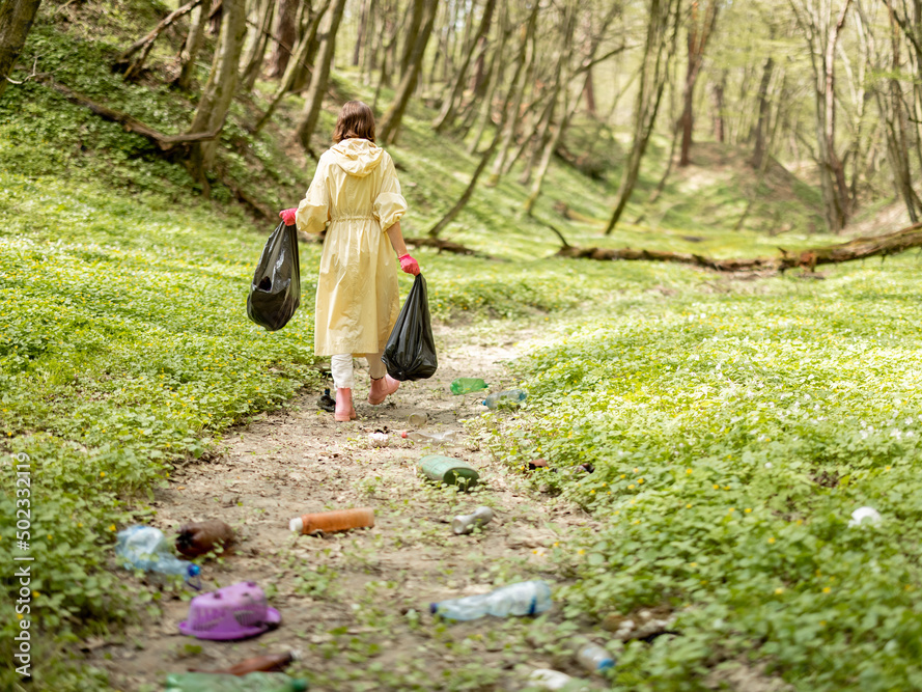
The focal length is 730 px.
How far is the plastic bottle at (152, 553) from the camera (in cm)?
322.3
